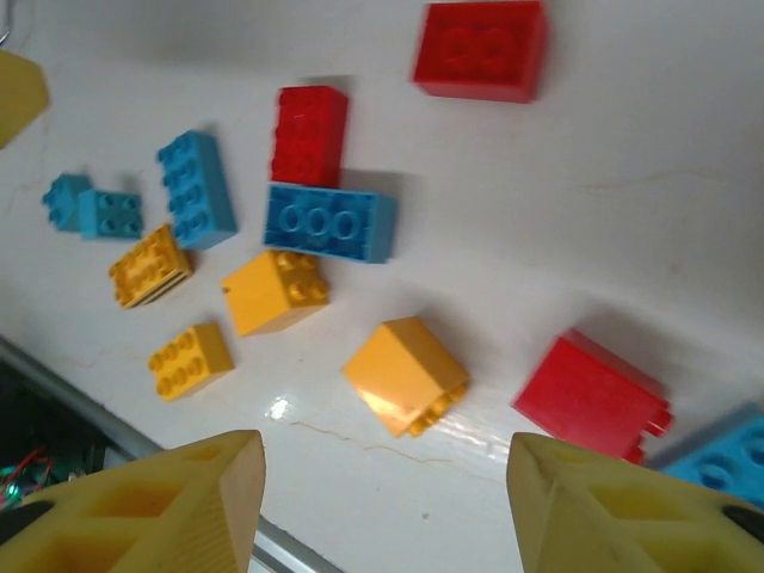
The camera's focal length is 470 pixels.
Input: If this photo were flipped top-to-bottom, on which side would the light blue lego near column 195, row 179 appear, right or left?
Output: left
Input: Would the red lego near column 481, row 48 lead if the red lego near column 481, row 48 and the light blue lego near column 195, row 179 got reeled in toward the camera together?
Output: yes
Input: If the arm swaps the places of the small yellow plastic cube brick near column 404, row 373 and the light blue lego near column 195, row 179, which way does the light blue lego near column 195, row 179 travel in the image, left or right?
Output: right
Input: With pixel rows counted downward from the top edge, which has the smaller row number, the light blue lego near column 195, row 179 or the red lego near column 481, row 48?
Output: the red lego
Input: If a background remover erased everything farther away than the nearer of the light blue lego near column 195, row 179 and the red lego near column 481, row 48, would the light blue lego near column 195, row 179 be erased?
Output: yes
